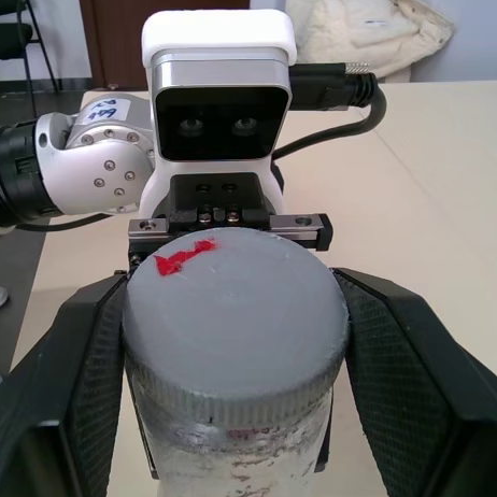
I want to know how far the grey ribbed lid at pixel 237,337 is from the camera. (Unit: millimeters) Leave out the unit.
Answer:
83
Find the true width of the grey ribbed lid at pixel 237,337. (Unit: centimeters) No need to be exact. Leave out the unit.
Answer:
5
